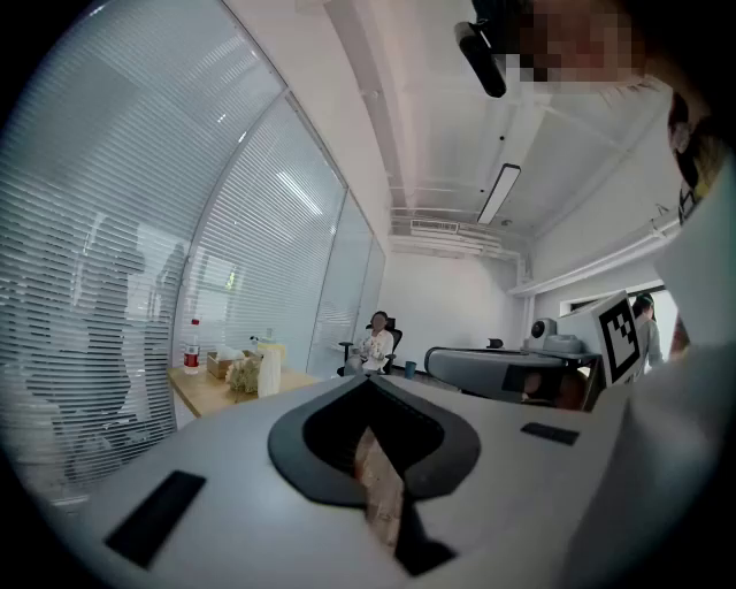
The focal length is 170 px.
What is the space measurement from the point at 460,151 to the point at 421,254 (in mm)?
2071

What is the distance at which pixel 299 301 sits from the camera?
126.0 centimetres

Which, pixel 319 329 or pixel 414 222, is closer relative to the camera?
pixel 319 329

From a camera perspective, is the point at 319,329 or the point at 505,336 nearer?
the point at 319,329

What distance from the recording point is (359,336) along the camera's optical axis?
2.57 m

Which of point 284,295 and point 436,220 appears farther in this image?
point 436,220

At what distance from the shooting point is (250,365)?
21.95 inches

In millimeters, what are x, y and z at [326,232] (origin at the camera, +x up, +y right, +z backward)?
(507, -363, -1456)

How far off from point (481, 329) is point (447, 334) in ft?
2.17

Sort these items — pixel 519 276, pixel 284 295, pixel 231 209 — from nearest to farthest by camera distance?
1. pixel 231 209
2. pixel 284 295
3. pixel 519 276

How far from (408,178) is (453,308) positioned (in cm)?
247.7

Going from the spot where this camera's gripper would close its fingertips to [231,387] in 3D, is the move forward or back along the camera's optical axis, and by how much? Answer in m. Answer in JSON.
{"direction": "forward", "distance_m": 0.387}

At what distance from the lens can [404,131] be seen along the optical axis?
1760mm

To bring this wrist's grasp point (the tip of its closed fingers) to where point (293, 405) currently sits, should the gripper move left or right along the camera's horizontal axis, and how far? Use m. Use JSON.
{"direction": "left", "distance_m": 0.042}

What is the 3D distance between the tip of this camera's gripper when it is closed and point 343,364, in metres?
2.25

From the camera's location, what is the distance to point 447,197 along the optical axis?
2690mm

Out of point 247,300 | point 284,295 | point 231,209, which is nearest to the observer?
point 231,209

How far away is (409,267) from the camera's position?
11.527 ft

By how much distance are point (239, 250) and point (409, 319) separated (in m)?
2.99

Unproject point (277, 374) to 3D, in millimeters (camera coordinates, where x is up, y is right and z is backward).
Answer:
(-279, -298, -506)

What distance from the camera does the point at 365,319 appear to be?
273.2 centimetres

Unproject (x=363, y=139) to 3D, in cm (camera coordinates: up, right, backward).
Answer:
(184.8, -4.2, -172.6)

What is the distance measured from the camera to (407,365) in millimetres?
2888

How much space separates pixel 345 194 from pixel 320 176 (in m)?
0.44

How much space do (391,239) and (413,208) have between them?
2.443 ft

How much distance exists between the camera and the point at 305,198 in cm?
113.8

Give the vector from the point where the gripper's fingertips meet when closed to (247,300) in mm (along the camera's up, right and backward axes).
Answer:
(-3, -663, -731)
